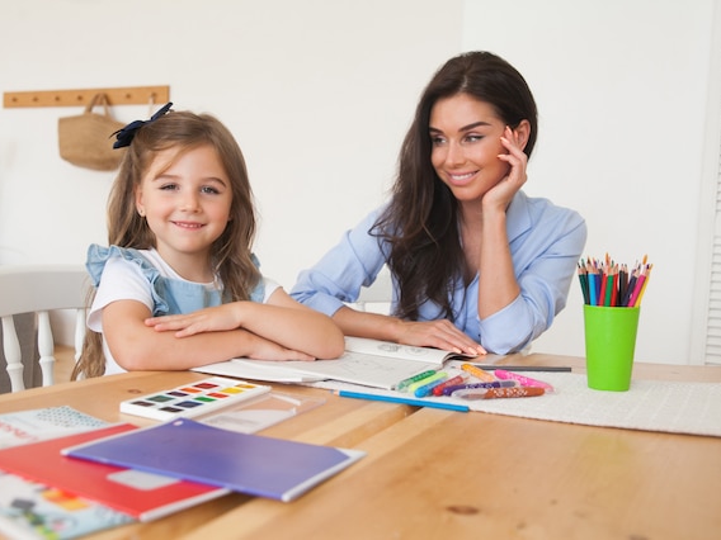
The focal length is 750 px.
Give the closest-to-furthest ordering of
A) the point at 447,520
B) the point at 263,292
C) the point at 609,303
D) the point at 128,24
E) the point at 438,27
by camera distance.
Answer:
the point at 447,520 < the point at 609,303 < the point at 263,292 < the point at 438,27 < the point at 128,24

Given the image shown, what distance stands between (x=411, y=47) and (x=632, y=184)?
123 centimetres

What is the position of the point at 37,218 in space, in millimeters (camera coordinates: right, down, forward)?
(-1913, -304, 4444)

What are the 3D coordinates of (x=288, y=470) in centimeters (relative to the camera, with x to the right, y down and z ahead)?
(-6, 16, 59)

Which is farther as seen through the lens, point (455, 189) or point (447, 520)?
point (455, 189)

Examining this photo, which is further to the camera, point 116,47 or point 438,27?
point 116,47

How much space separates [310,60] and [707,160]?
1.85 m

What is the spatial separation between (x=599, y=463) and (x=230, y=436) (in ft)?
1.09

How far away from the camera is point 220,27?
376cm

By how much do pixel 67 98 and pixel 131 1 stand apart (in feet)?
2.21

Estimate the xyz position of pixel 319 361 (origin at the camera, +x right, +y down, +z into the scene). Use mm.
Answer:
(-62, 138, 1129)

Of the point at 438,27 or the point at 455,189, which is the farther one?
the point at 438,27

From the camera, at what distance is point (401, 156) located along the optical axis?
172 centimetres

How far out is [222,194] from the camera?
140 cm

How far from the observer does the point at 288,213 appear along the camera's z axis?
366 centimetres

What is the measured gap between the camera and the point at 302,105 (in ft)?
11.7

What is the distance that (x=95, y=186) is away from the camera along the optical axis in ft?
13.9

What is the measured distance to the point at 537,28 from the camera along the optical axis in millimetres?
2639

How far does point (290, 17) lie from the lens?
140 inches

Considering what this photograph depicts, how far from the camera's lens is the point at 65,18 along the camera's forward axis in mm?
4278

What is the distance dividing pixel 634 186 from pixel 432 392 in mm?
1841

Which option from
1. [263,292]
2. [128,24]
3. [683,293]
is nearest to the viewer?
[263,292]

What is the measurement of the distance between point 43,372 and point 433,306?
784 mm
